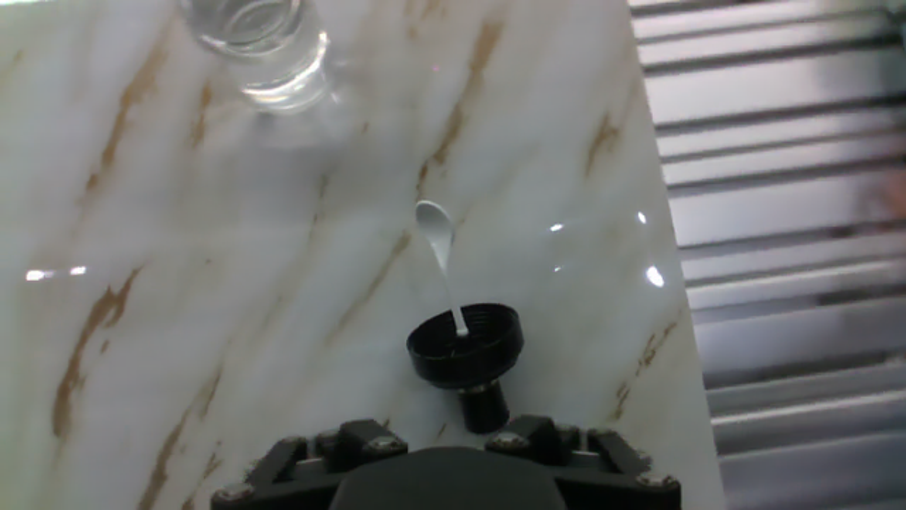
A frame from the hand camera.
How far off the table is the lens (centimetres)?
40.0 cm
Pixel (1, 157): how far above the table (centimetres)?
0.0 cm
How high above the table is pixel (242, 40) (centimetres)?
9.4 cm
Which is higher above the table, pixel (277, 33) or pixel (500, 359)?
Pixel (277, 33)
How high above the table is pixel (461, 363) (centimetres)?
6.2 cm
